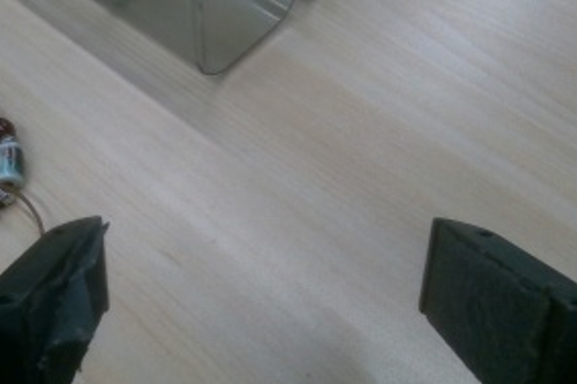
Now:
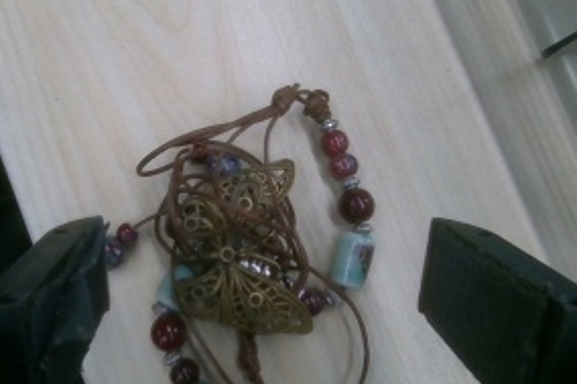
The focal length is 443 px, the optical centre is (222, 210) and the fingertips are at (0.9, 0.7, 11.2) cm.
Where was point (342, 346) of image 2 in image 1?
[28, 228]
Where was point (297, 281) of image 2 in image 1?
out of view
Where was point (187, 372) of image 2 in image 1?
out of view
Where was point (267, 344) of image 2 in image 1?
out of view
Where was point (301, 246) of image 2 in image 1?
out of view
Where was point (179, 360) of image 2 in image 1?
out of view
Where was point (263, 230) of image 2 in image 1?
out of view
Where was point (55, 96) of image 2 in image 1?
out of view
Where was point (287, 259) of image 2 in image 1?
out of view
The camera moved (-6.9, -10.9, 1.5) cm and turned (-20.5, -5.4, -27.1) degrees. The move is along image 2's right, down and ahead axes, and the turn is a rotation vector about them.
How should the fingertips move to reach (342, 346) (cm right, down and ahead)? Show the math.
Match in image 1: (28, 228)
Lens distortion: small
Corrected for the turn = (28, 228) rotated by (20.5, 5.4, 27.1) degrees = (112, -15)
Disparity in y = -15 - 346 = -361 px
Pixels from centre = -15 - 210 = -225 px
Depth = (focal length * move down - pixels from centre * move ahead) / disparity = (443 * (-10.9) - (-225) * 1.5) / (-361) = (-4828.7 - (-337.5)) / (-361) = -4491.2 / (-361) = 12.4 cm
Right of the camera = (x - centre x) * depth / focal length = (342 - 222) * 12.4 / 443 = 3.4 cm
Down from the camera = (y - centre y) * depth / focal length = (346 - 210) * 12.4 / 443 = 3.8 cm
Offset = (right, down, depth) - fingertips = (3.4, 3.8, 12.4) - (0.9, 0.7, 11.2) = (2.5, 3.1, 1.2) cm
If I closed now, would that point be between the fingertips? no
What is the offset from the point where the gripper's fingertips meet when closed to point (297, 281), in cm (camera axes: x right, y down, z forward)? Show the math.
Match in image 1: out of view, so can't triangulate
Depth by eye ~ 11.8 cm
Right of the camera = (x - centre x) * depth / focal length = (297 - 222) * 11.8 / 443 = 2.0 cm
Down from the camera = (y - centre y) * depth / focal length = (281 - 210) * 11.8 / 443 = 1.9 cm
Offset = (right, down, depth) - fingertips = (2.0, 1.9, 11.8) - (0.9, 0.7, 11.2) = (1.1, 1.2, 0.6) cm
If I closed now, would that point be between the fingertips? maybe
